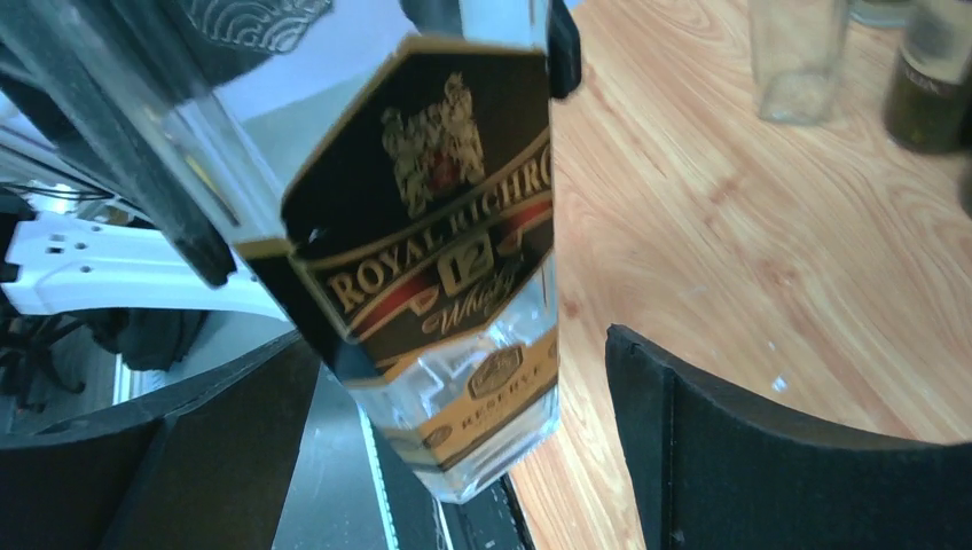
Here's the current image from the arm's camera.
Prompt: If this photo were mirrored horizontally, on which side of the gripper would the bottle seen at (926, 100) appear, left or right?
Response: left

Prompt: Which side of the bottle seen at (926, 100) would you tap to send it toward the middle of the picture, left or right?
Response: right

